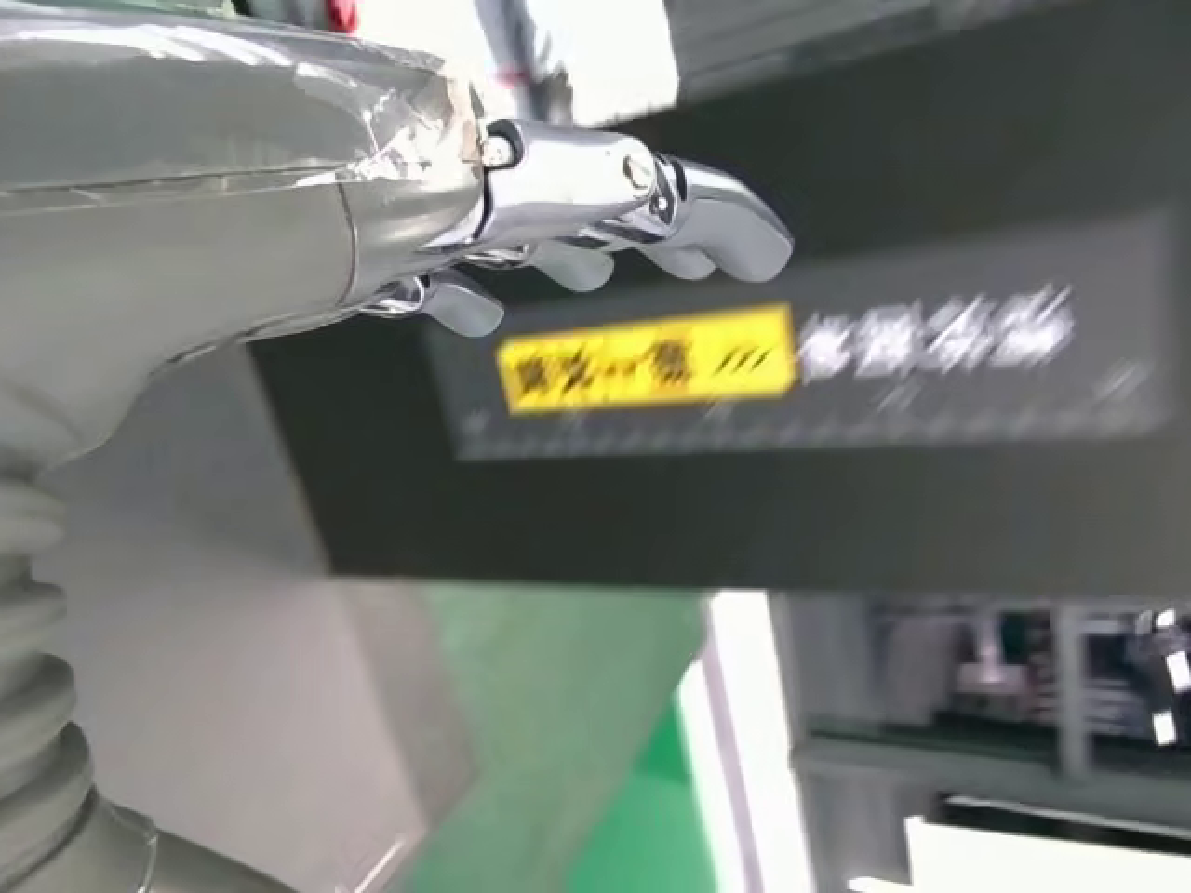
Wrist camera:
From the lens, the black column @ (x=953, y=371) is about 20.0 centimeters away.
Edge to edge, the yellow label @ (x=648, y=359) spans 2.5 centimeters.
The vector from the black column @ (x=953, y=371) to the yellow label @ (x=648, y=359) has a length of 8.3 centimeters.
